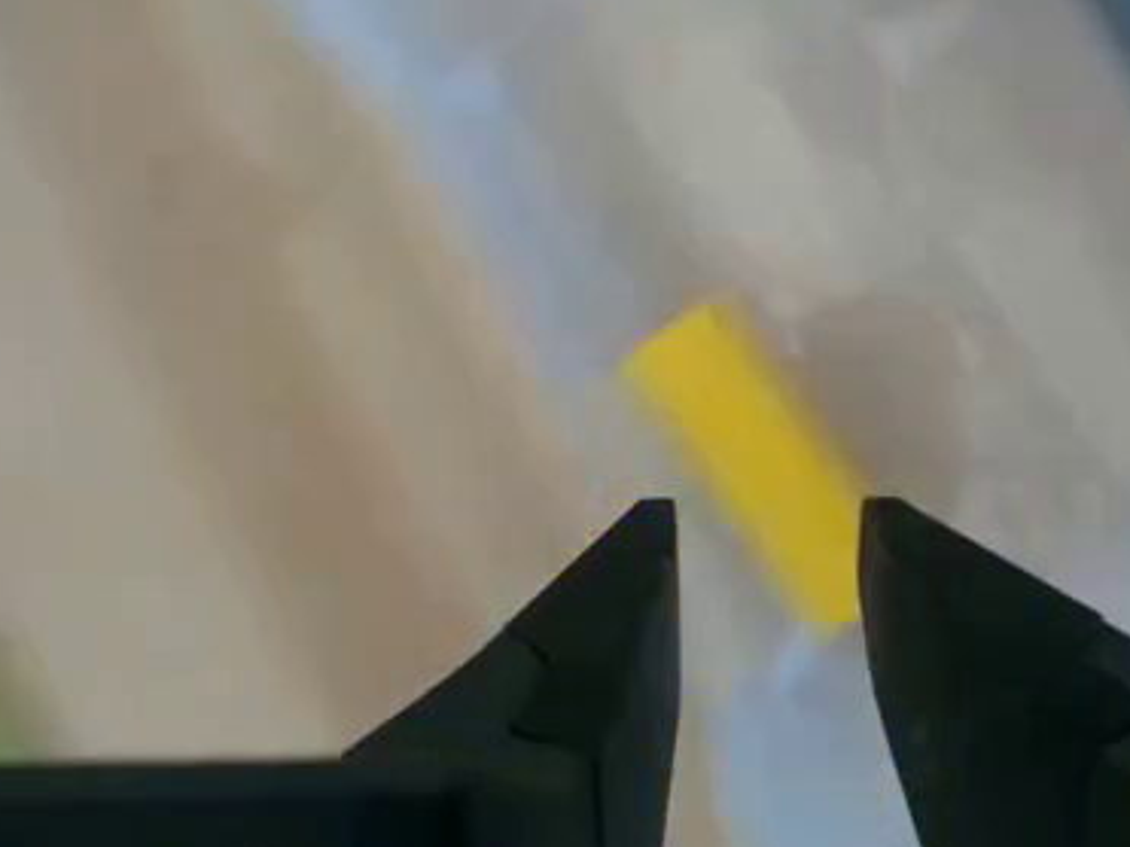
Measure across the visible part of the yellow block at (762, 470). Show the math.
Real span ~ 2.6 cm
Edges: (720, 501), (822, 428)
Apparent span = sqrt((822 - 720)**2 + (501 - 428)**2) = 125 px
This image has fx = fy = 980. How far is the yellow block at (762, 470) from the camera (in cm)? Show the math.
Distance = focal length * real span / apparent span = 980 * 2.6 / 125 = 20.4 cm
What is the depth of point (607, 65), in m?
0.23
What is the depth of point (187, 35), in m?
0.25
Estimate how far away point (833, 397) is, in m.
0.22
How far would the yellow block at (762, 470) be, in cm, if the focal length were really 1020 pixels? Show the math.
Distance = focal length * real span / apparent span = 1020 * 2.6 / 125 = 21.2 cm
